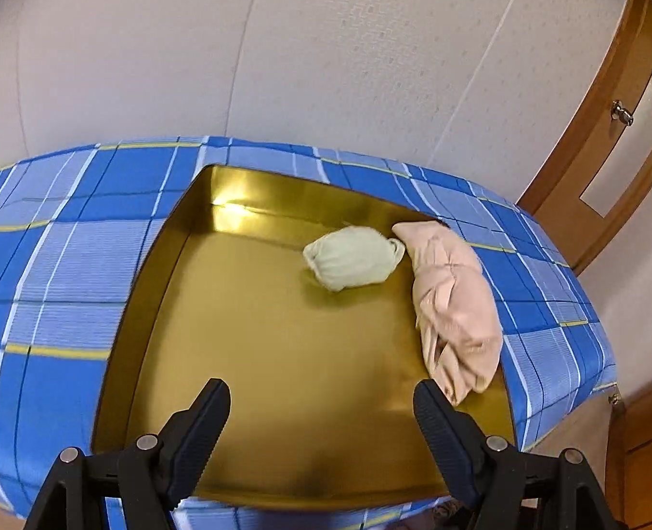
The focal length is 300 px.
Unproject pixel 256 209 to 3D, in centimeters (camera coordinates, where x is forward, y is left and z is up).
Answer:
(32.5, 7.7, 6.3)

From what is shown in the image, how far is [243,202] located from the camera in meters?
0.319

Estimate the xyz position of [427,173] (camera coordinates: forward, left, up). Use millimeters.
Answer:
(563, -205, 189)

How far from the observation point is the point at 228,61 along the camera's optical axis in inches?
13.59

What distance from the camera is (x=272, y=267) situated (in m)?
0.287

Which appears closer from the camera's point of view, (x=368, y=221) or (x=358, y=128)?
(x=368, y=221)

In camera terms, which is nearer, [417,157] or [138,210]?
[138,210]

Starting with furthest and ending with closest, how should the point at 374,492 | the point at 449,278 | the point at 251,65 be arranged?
the point at 251,65
the point at 449,278
the point at 374,492

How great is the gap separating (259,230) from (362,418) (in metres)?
0.214

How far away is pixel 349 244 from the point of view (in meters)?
0.266

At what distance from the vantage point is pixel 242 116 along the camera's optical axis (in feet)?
1.383

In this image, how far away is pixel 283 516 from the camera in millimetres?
148

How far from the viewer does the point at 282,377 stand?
0.215 meters

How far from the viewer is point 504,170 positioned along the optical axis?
616 millimetres

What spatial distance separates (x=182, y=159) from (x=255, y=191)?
15.8 centimetres

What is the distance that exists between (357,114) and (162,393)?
48.5 cm

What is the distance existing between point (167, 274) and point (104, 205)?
159mm
